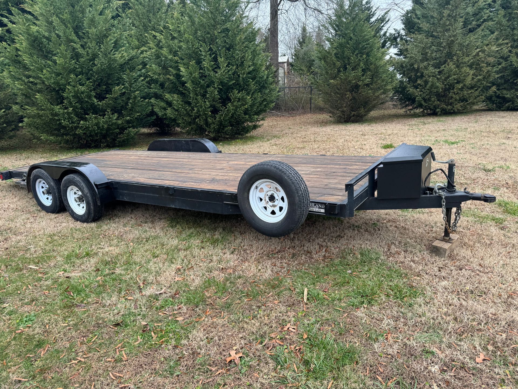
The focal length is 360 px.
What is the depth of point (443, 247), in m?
3.367
